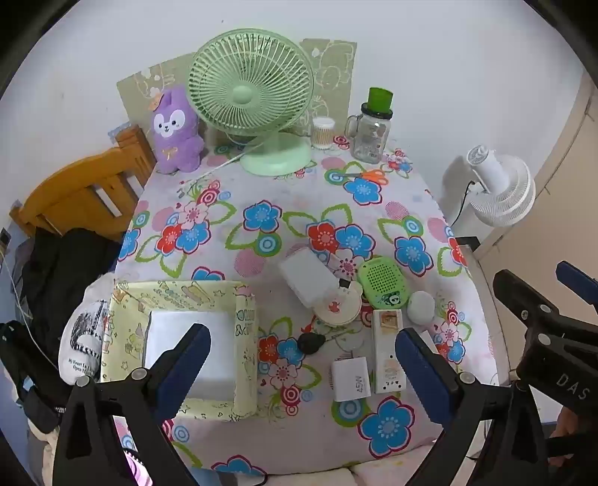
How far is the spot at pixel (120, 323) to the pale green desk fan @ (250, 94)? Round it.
roughly 0.38 m
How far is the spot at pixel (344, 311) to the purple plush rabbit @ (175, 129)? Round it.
roughly 0.52 m
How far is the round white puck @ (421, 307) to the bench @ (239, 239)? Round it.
roughly 0.32 m
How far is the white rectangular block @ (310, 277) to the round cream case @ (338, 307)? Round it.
roughly 0.06 m
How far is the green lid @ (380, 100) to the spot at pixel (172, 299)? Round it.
roughly 0.52 m
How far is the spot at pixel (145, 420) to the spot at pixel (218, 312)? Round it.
roughly 0.29 m
